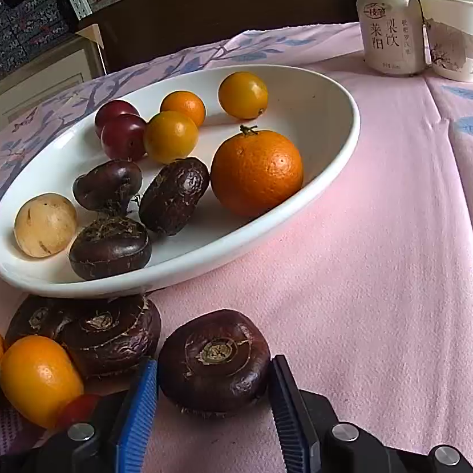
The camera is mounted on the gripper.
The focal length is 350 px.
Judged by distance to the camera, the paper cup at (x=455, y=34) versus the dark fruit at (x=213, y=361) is farther.
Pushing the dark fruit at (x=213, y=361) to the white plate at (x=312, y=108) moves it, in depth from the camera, farther
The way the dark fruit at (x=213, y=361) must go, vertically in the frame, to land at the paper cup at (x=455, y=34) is up.
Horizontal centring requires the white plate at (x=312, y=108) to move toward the left.
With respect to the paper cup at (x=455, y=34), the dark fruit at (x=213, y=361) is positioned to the left in the frame.
